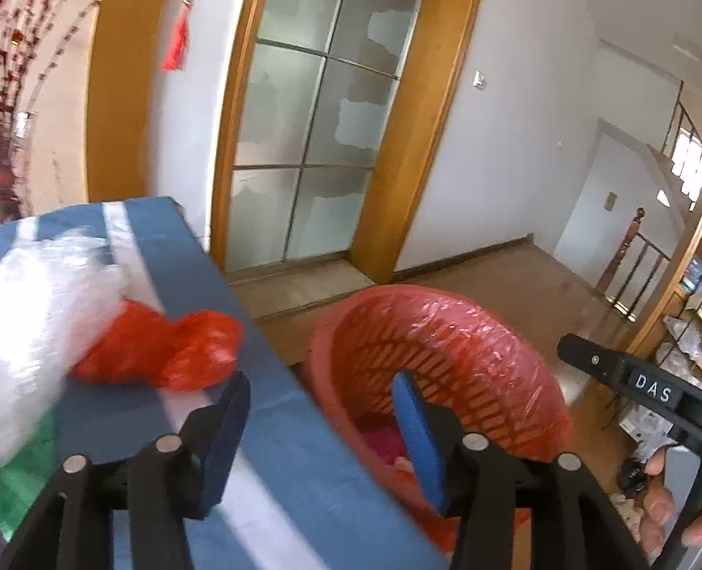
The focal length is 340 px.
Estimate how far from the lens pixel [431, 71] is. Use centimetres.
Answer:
126
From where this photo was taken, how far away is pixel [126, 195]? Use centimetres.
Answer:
68
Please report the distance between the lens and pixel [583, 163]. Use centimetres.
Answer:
374
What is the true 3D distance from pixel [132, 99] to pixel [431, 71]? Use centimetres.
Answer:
124
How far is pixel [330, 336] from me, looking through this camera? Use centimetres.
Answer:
29
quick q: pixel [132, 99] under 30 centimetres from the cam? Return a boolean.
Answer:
false
